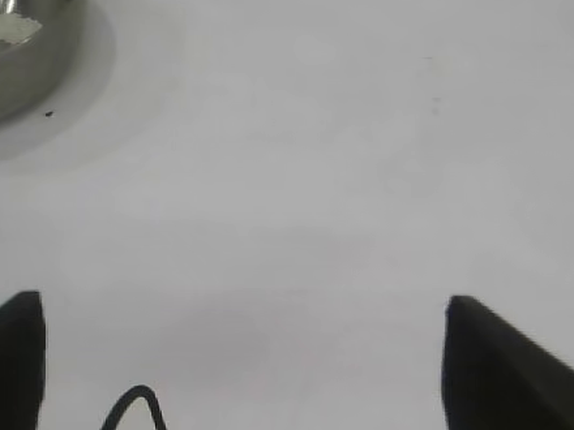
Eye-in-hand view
When the point at (513,243) and the point at (138,7) are compared by distance to the camera, the closer is the point at (513,243).
The distance of the point at (138,7) from the point at (244,190) is about 19.0 cm.
From the viewpoint of this photo, the point at (97,91) is 43.0 cm away.
The distance from the camera to the point at (244,190) is 38.8 cm.
